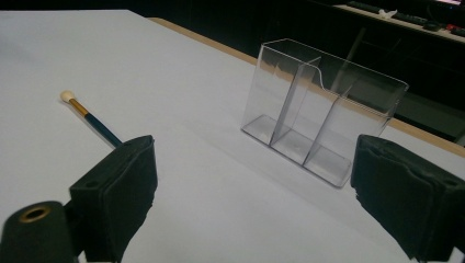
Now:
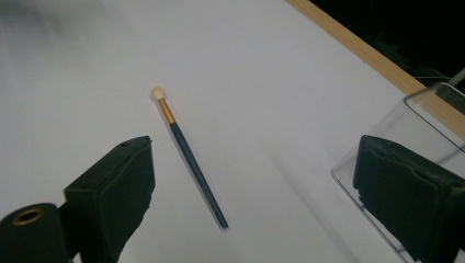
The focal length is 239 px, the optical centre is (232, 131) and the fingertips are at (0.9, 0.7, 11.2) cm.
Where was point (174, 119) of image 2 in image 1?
[89, 111]
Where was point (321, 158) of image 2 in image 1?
[230, 122]
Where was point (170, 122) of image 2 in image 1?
[84, 114]
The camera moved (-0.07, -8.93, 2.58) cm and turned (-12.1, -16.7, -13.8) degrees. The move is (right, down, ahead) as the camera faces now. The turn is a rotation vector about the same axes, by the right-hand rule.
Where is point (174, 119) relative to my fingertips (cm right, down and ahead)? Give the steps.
Match in image 1: (89, 111)
Lens distortion: small
Corrected for the turn = (89, 111) rotated by (12.1, 16.7, 13.8) degrees = (180, 40)
Shift in y = 40 - 119 = -79 px
Pixels from centre = 40 - 131 = -91 px
Depth = (focal length * move down - pixels from centre * move ahead) / shift = (239 * (-8.93) - (-91) * 2.58) / (-79) = (-2134.27 - (-234.78)) / (-79) = -1899.49 / (-79) = 24.0 cm
Right of the camera = (x - centre x) * depth / focal length = (174 - 232) * 24.0 / 239 = -5.8 cm
Down from the camera = (y - centre y) * depth / focal length = (119 - 131) * 24.0 / 239 = -1.2 cm
From the fingertips = (right, down, depth) - fingertips = (-5.8, -1.2, 24.0) - (0.9, 0.7, 11.2) = (-6.7, -1.9, 12.8) cm
Would the fingertips close on that exact spot? no
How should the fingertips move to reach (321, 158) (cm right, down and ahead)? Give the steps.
Match in image 1: (230, 122)
Lens distortion: small
Corrected for the turn = (230, 122) rotated by (12.1, 16.7, 13.8) degrees = (311, 77)
Shift in y = 77 - 158 = -81 px
Pixels from centre = 77 - 131 = -54 px
Depth = (focal length * move down - pixels from centre * move ahead) / shift = (239 * (-8.93) - (-54) * 2.58) / (-81) = (-2134.27 - (-139.32)) / (-81) = -1994.95 / (-81) = 24.6 cm
Right of the camera = (x - centre x) * depth / focal length = (321 - 232) * 24.6 / 239 = 9.2 cm
Down from the camera = (y - centre y) * depth / focal length = (158 - 131) * 24.6 / 239 = 2.8 cm
From the fingertips = (right, down, depth) - fingertips = (9.2, 2.8, 24.6) - (0.9, 0.7, 11.2) = (8.3, 2.1, 13.4) cm
Would the fingertips close on that exact spot? no
